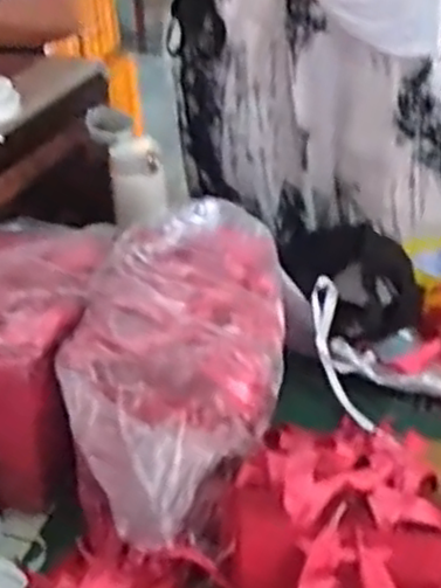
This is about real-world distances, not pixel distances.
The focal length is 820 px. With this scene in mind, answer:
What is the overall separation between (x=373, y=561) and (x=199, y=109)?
2.171 ft

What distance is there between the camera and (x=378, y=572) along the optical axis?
53.7 centimetres

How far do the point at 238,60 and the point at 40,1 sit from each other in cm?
49.9

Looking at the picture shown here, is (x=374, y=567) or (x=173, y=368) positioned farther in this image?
(x=173, y=368)

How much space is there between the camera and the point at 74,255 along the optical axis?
32.95 inches

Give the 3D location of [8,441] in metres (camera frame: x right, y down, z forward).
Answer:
(-0.189, 0.131, 0.727)

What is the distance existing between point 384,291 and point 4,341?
428 mm

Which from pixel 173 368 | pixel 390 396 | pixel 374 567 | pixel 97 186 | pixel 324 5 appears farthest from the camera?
pixel 97 186

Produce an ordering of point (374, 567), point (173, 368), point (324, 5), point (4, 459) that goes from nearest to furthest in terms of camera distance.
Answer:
point (374, 567) → point (173, 368) → point (4, 459) → point (324, 5)

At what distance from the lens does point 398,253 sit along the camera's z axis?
0.909 m

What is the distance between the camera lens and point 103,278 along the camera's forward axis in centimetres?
77.8

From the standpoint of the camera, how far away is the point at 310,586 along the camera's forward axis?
1.754 feet

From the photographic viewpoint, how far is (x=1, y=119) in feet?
2.913

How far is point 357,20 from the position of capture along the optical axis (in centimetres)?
95.5

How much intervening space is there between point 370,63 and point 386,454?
20.99 inches

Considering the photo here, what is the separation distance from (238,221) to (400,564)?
0.372 metres

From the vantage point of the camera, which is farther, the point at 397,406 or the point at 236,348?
the point at 397,406

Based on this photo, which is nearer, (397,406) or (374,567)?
(374,567)

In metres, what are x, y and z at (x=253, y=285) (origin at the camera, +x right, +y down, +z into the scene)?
(0.029, -0.007, 0.732)

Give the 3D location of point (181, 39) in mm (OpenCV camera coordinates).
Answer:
(-49, -319, 1018)

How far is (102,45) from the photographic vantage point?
7.086 feet

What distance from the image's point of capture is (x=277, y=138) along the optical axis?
1.049 metres

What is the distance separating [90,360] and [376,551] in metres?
0.266
